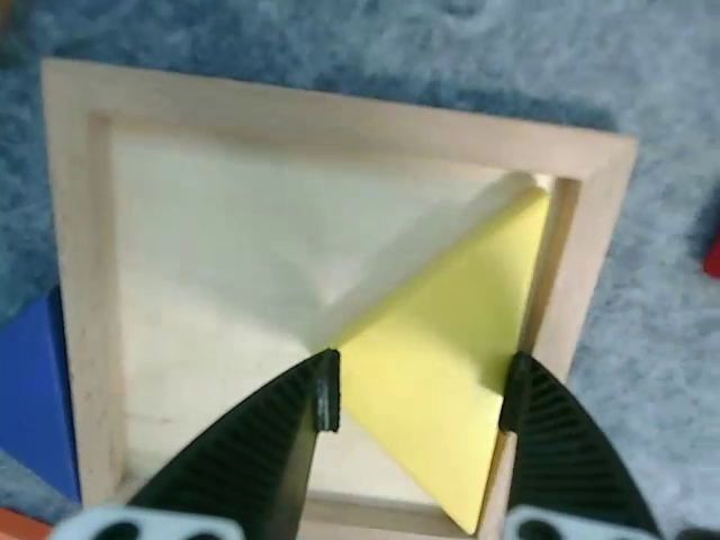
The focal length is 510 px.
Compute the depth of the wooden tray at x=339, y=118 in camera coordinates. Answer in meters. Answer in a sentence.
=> From the viewpoint of this photo, the wooden tray at x=339, y=118 is 0.102 m away.
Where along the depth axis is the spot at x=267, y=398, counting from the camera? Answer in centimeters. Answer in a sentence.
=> From the lens, the spot at x=267, y=398 is about 9.9 cm away.
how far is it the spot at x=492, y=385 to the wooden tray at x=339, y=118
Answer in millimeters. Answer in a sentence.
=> The spot at x=492, y=385 and the wooden tray at x=339, y=118 are 71 mm apart.
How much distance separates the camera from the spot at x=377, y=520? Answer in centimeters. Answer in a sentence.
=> The range from the camera to the spot at x=377, y=520 is 14.1 cm.
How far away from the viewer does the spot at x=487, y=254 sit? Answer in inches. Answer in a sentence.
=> The spot at x=487, y=254 has a depth from the camera of 4.3 in.
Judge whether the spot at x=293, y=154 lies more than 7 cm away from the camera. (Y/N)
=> Y.
